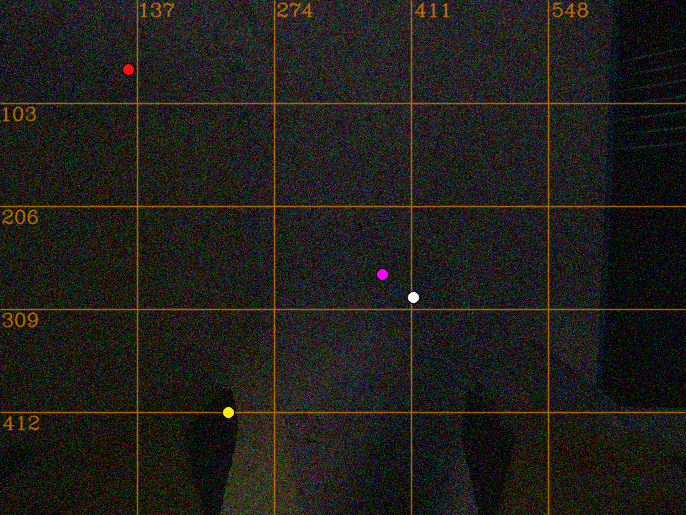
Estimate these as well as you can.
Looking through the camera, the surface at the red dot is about 0.082 metres away.
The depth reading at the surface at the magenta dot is 0.150 metres.
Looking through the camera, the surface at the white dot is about 0.168 metres away.
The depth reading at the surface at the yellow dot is 0.094 metres.
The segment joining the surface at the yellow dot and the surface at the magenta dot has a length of 0.075 metres.
